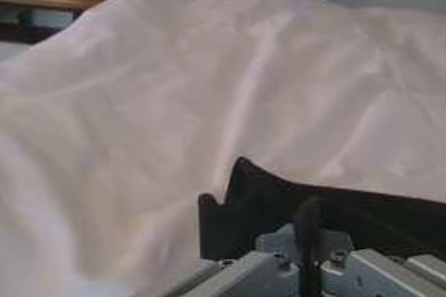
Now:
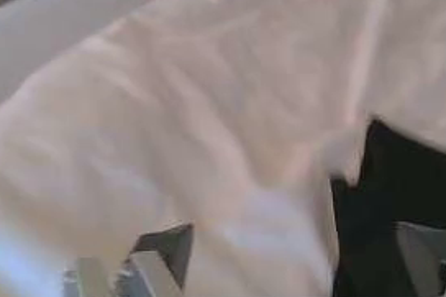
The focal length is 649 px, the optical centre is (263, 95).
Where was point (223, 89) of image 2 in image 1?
[69, 154]
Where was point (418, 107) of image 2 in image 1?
[295, 157]
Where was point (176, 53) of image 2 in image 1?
[19, 116]
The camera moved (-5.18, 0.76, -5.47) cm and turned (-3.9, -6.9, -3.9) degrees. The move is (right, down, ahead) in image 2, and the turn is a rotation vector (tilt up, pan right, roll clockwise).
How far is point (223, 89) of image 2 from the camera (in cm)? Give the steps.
Same point in image 1: (69, 154)
Lens distortion: small
Without the rotation = (69, 154) rotated by (3.9, 6.9, 3.9) degrees = (150, 98)
Parallax in x = 150 - 223 = -73 px
Pixels from centre = 150 - 263 = -113 px
Depth = (focal length × move right - pixels from centre × move ahead) / parallax = (649 × (-5.18) - (-113) × (-5.47)) / (-73) = (-3361.82 - 618.11) / (-73) = -3979.93 / (-73) = 54.5 cm
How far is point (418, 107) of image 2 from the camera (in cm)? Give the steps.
Same point in image 1: (295, 157)
Lens distortion: small
Without the rotation = (295, 157) rotated by (3.9, 6.9, 3.9) degrees = (371, 118)
Parallax in x = 371 - 418 = -47 px
Pixels from centre = 371 - 263 = 108 px
Depth = (focal length × move right - pixels from centre × move ahead) / parallax = (649 × (-5.18) - 108 × (-5.47)) / (-47) = (-3361.82 - (-590.76)) / (-47) = -2771.06 / (-47) = 59.0 cm
